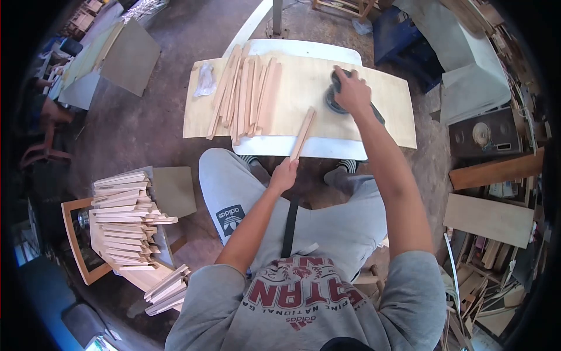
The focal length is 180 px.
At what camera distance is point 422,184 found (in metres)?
1.12

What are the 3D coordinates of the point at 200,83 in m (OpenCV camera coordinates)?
(-0.300, -0.368, 0.533)

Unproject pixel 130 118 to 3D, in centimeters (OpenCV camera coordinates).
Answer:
(-119.8, -51.6, 95.7)

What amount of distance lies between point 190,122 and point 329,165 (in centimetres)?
78.7

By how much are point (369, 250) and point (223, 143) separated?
96.0 cm

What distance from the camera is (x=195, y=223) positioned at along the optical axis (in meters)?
1.06

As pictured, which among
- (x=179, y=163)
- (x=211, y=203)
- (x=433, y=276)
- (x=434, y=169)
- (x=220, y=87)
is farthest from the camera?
(x=434, y=169)

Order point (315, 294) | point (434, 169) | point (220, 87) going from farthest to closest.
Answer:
1. point (434, 169)
2. point (220, 87)
3. point (315, 294)

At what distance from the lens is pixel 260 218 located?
1.455 ft

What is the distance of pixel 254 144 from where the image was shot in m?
0.59

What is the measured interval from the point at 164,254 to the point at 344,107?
0.80 meters

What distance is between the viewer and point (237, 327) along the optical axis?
0.19m

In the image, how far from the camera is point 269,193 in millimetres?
488

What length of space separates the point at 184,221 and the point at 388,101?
1.32 metres

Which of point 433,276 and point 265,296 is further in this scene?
point 265,296

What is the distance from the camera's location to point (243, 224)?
425 millimetres

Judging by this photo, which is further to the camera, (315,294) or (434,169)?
(434,169)

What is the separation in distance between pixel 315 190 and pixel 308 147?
1.550ft

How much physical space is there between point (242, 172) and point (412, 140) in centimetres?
70.4

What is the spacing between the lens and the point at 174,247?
1037 mm

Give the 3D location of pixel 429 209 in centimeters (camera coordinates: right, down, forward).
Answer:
(127.9, 22.6, 116.1)

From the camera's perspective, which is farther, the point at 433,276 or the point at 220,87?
the point at 220,87

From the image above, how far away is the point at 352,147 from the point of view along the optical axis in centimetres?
61.6
